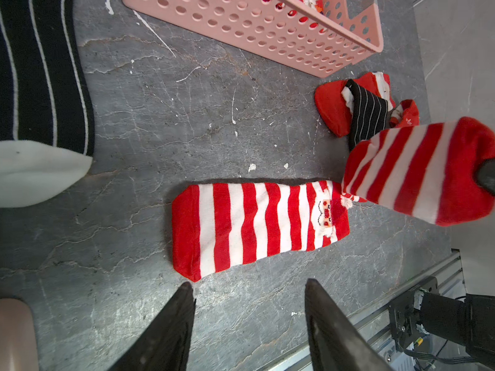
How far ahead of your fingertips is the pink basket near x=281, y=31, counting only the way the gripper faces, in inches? About 7.6 inches.
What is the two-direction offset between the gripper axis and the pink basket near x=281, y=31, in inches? Right by 1.3 inches, up by 4.6 inches.
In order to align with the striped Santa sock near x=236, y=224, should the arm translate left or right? Left.
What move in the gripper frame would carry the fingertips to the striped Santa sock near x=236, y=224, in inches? Left by 0.5 inches, down by 1.7 inches, forward by 4.0 inches.
